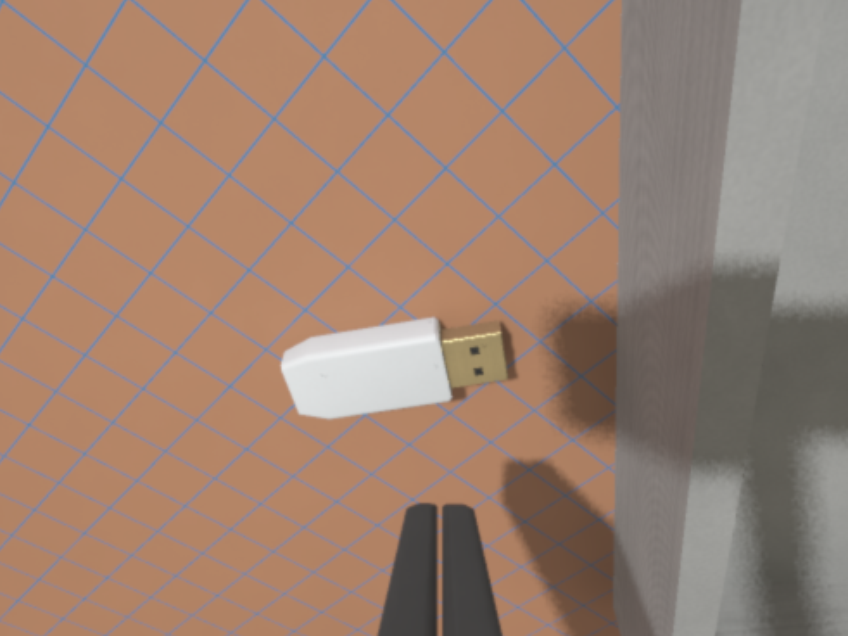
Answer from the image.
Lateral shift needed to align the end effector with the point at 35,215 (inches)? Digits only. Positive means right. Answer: -2.9
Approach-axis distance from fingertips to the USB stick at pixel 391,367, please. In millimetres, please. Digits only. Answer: 34
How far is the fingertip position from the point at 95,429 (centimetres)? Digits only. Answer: 8.9
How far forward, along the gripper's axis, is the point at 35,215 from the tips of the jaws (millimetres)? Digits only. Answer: 40
